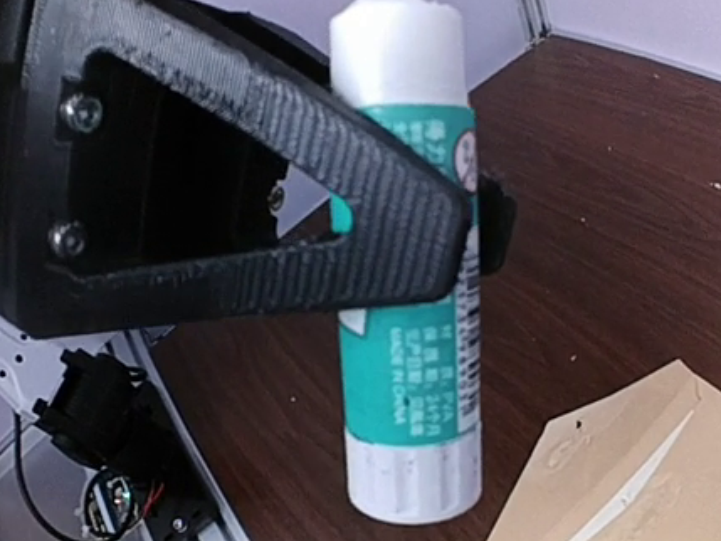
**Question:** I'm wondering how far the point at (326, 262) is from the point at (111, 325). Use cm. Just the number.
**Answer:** 4

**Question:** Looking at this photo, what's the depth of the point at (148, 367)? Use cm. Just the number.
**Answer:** 61

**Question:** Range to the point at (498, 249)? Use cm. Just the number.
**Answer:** 10

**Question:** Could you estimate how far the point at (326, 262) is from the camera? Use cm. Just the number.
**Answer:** 8

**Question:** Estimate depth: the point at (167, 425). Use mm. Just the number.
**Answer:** 528

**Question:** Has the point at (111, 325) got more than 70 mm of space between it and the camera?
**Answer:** Yes

